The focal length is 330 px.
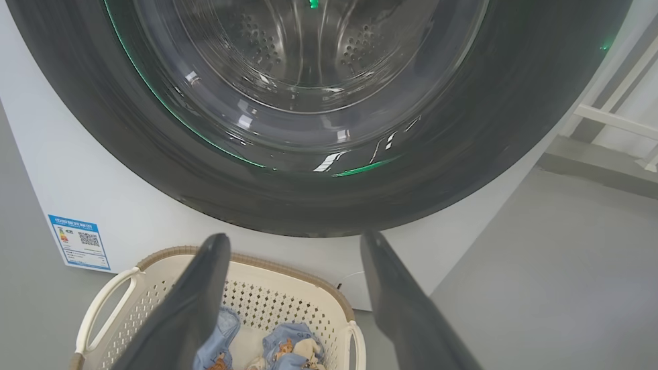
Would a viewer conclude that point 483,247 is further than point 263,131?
Yes

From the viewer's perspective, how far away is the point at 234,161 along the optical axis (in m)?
0.342

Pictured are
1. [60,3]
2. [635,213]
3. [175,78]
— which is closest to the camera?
[60,3]

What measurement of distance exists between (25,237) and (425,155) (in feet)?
2.139

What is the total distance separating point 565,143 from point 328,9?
1.432 metres

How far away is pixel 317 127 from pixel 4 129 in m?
0.806

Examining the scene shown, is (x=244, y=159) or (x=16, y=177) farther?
(x=16, y=177)

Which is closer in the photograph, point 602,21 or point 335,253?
point 602,21

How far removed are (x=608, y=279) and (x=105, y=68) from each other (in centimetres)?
108.7

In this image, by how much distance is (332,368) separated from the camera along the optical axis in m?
0.426

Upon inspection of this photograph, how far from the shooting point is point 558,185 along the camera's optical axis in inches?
45.44

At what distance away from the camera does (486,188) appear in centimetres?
40.6

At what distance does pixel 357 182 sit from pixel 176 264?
27.9cm

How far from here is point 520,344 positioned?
2.054 ft

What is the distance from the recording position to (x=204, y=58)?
0.327 metres

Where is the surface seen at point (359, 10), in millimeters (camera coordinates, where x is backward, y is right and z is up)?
(-319, 29, 168)

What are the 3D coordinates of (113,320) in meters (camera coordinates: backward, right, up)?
(-0.359, -0.246, -0.156)

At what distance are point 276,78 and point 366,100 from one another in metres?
0.100

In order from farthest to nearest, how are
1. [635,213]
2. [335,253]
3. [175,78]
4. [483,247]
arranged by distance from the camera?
1. [635,213]
2. [483,247]
3. [335,253]
4. [175,78]

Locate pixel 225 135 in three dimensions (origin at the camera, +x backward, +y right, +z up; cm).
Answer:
(-34.5, -11.0, 5.2)

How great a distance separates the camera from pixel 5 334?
16.02 inches

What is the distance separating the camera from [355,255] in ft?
1.577

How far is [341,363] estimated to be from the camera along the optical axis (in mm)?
401
